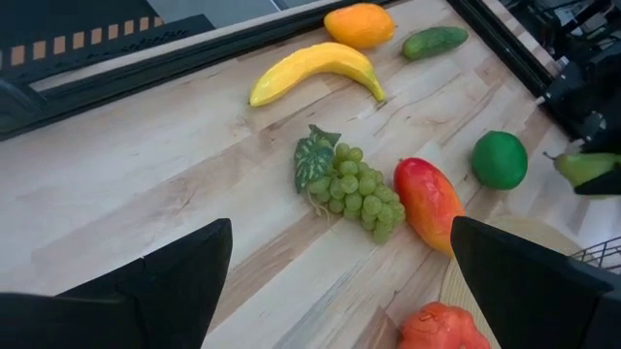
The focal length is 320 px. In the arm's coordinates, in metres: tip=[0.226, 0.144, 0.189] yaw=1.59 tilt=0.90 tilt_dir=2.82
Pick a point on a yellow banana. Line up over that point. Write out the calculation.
Yellow banana: pixel (328, 57)
Where the gripper would land: (238, 298)
Offset right in the image ~ 0.073 m
Offset up in the image ~ 0.284 m
Image right, in the arm's axes = (cos(yaw), sin(yaw)) = (cos(1.59), sin(1.59)) = (-0.019, 1.000)
Image up, in the arm's axes = (-sin(yaw), cos(yaw)) = (-1.000, -0.019)
Move = offset right * image right + offset up * image up = 0.073 * (-0.019, 1.000) + 0.284 * (-1.000, -0.019) = (-0.285, 0.068) m
Target = tip + move = (0.226, 0.144) + (-0.285, 0.068) = (-0.059, 0.212) m
Length of the move = sqrt((-0.285)**2 + 0.068**2) = 0.293 m
Lined up before moving (within 0.02 m)? 0.293 >= 0.02, so no
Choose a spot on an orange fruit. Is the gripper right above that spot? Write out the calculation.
Orange fruit: pixel (359, 24)
Where the gripper would land: (238, 298)
Offset right in the image ~ 0.116 m
Offset up in the image ~ 0.352 m
Image right, in the arm's axes = (cos(yaw), sin(yaw)) = (cos(1.59), sin(1.59)) = (-0.019, 1.000)
Image up, in the arm's axes = (-sin(yaw), cos(yaw)) = (-1.000, -0.019)
Move = offset right * image right + offset up * image up = 0.116 * (-0.019, 1.000) + 0.352 * (-1.000, -0.019) = (-0.354, 0.109) m
Target = tip + move = (0.226, 0.144) + (-0.354, 0.109) = (-0.128, 0.253) m
Length of the move = sqrt((-0.354)**2 + 0.109**2) = 0.370 m
Lined up (within 0.02 m)? 0.370 >= 0.02, so no
